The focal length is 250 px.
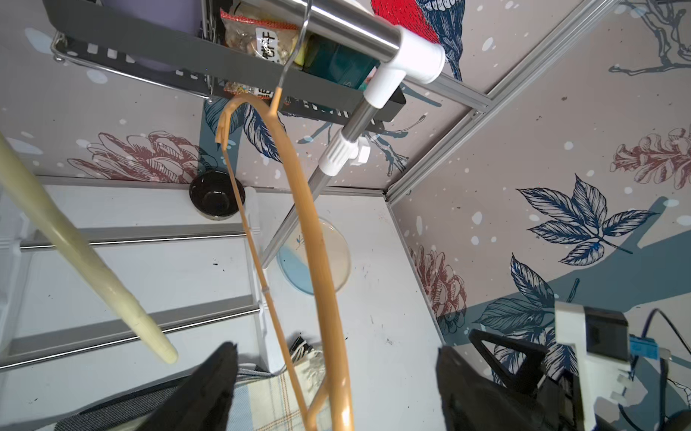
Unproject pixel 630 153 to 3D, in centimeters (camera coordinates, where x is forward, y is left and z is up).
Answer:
(48.9, -53.9, 11.0)

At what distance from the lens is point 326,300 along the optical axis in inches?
2.87

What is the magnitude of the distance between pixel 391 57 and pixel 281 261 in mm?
500

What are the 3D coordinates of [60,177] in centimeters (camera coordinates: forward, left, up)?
(47.1, 55.8, 6.9)

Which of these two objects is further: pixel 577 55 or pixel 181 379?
pixel 577 55

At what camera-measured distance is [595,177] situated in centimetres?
52.9

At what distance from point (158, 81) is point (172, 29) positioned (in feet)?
0.18

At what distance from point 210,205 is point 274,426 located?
42.3 cm

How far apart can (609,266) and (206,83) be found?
29.92 inches

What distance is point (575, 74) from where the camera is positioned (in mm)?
551

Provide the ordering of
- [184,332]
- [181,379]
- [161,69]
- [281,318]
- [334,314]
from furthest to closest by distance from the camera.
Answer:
[281,318], [184,332], [181,379], [161,69], [334,314]

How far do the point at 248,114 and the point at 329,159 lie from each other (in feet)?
1.17

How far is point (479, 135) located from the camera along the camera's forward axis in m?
0.72

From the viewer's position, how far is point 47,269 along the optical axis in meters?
0.39

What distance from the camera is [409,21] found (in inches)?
17.85

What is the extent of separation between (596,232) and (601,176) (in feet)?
0.36

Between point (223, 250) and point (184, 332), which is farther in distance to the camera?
point (223, 250)

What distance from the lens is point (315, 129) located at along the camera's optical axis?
64.3cm

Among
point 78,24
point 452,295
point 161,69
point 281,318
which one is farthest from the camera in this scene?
point 452,295

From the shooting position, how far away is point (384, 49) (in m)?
0.19

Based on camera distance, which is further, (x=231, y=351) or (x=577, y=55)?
(x=577, y=55)

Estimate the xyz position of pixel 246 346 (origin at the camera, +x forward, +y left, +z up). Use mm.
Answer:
(486, 194, -239)

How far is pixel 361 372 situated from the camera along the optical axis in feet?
1.91
